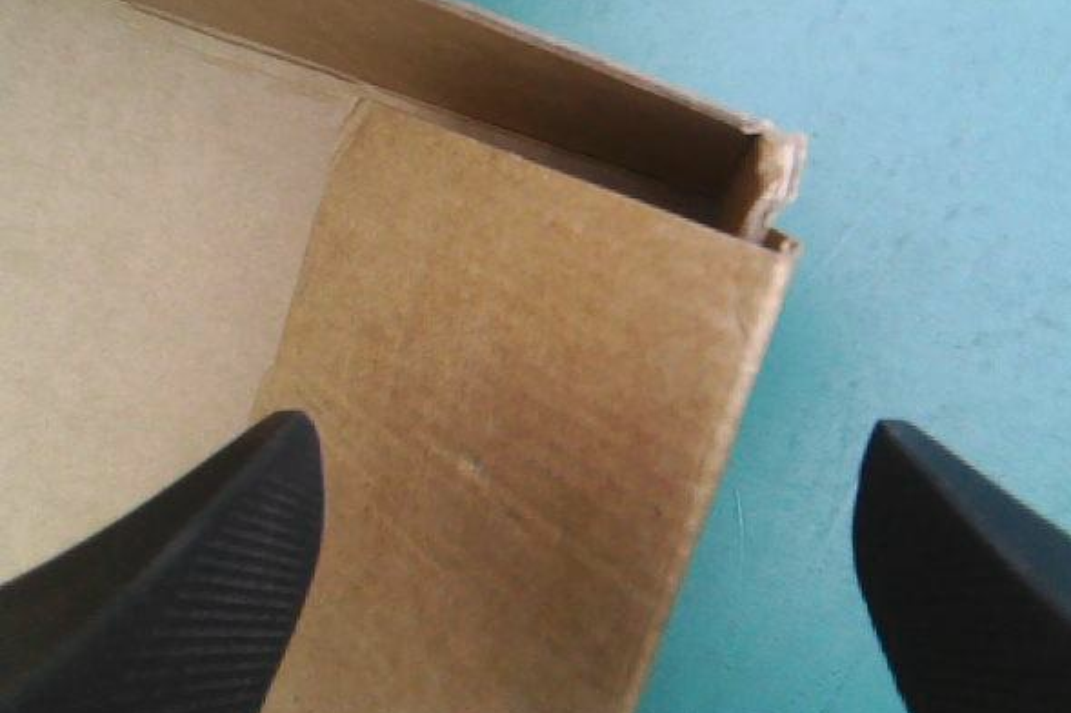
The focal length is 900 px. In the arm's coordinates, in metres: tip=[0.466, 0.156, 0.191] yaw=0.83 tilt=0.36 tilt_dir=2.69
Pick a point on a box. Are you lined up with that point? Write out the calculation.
Box: pixel (300, 180)
Where the gripper would land: (627, 364)
Offset right in the picture ≈ -0.085 m
Offset up in the picture ≈ 0.046 m
Picture right, in the arm's axes = (cos(yaw), sin(yaw)) = (cos(0.83), sin(0.83)) = (0.675, 0.738)
Picture up, in the arm's axes = (-sin(yaw), cos(yaw)) = (-0.738, 0.675)
Move = offset right × picture right + offset up × picture up = -0.085 × (0.675, 0.738) + 0.046 × (-0.738, 0.675) = (-0.091, -0.032) m
Target = tip + move = (0.466, 0.156) + (-0.091, -0.032) = (0.375, 0.124) m
Length of the move = √((-0.091)² + (-0.032)²) = 0.096 m
Lined up (within 0.02 m)? 0.096 ≥ 0.02, so no
